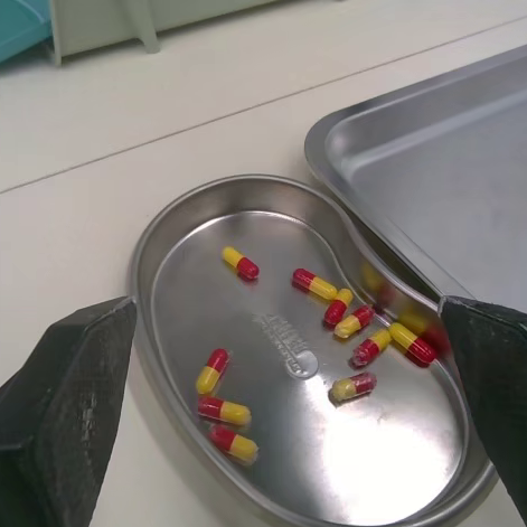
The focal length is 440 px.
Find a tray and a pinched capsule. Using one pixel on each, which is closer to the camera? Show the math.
Tray: at (392, 461), depth ≈ 15.9 cm
Pinched capsule: at (247, 271), depth ≈ 20.9 cm
Compare the depths: 15.9 < 20.9
Closer: tray
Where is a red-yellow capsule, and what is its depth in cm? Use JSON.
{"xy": [372, 347], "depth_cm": 18.5}
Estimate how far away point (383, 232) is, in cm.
20.3
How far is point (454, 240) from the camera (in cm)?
23.1
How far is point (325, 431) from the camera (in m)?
0.167
